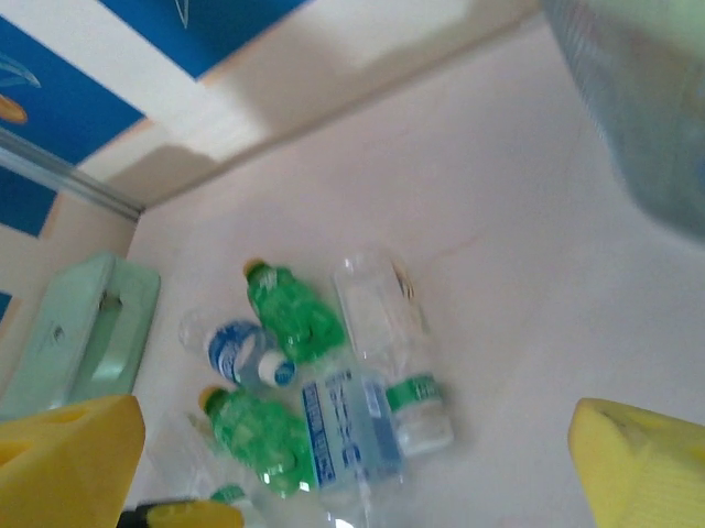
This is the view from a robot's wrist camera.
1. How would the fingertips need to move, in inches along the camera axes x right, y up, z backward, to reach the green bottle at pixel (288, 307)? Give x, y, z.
[-2.3, -0.3, -12.1]
